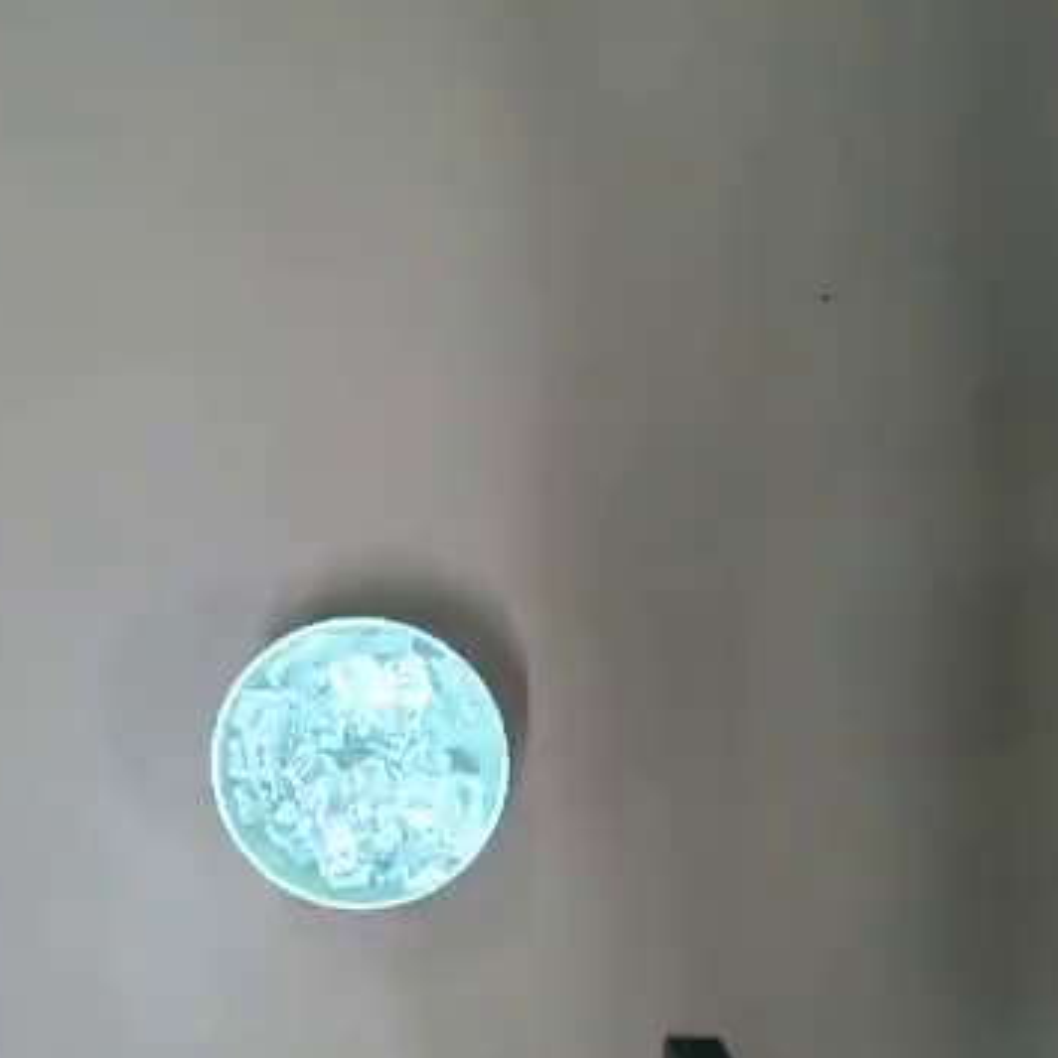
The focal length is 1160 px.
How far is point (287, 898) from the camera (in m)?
0.587
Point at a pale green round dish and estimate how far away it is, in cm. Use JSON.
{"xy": [362, 743], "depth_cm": 53.7}
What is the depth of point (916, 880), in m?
0.584
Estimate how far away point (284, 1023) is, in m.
0.594
